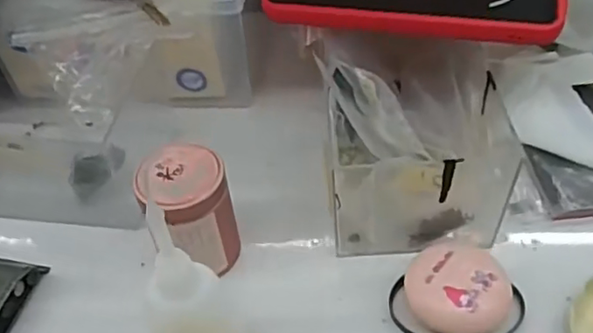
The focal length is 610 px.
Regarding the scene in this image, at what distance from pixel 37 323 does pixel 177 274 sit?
0.397 ft

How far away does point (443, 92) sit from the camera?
37.3 cm

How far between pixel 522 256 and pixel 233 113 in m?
0.206

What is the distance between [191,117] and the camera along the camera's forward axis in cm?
40.3

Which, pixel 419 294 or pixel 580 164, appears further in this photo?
pixel 580 164

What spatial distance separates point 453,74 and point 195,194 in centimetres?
18.4

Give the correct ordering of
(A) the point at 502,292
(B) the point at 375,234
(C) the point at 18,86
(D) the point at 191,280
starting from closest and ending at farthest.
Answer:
(D) the point at 191,280 → (A) the point at 502,292 → (B) the point at 375,234 → (C) the point at 18,86

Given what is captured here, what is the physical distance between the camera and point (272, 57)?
1.487 feet

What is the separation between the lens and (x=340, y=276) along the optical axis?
0.328 meters

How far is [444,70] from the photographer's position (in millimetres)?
381

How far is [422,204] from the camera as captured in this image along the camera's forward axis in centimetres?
32.5

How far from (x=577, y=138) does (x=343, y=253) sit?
0.159 meters

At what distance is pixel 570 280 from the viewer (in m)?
0.315

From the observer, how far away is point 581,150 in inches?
14.18

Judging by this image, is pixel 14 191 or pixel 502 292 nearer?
pixel 502 292

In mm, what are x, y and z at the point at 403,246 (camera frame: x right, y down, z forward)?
(57, 43, 327)

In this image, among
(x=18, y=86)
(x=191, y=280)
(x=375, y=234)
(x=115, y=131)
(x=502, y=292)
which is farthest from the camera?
(x=18, y=86)

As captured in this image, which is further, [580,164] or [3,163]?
[3,163]

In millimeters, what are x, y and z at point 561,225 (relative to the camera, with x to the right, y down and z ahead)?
(145, 32, 338)

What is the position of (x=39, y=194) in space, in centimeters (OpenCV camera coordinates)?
(-17.2, 1.9, 40.4)

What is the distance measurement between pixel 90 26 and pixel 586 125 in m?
0.303

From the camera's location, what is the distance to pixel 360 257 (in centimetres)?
33.5

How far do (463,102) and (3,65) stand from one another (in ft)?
0.999
